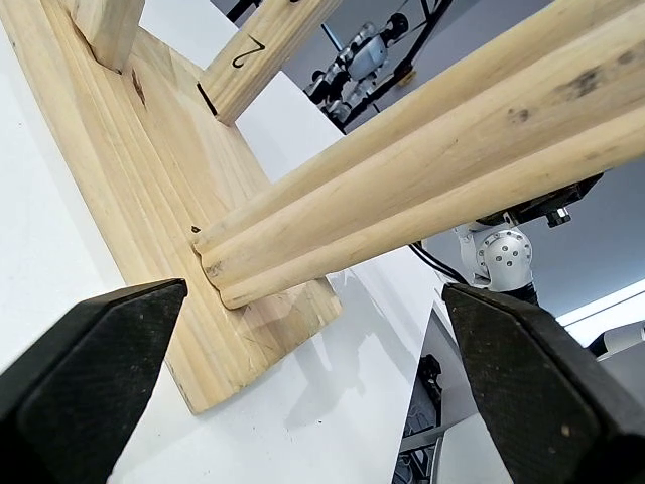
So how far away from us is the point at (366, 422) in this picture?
The range from the camera to the point at (366, 422) is 22.2 cm.

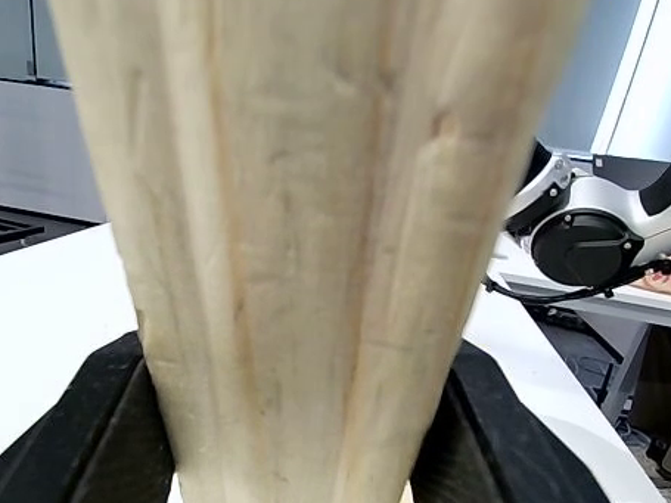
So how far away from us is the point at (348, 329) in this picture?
The range from the camera to the point at (348, 329) is 5.5 cm.

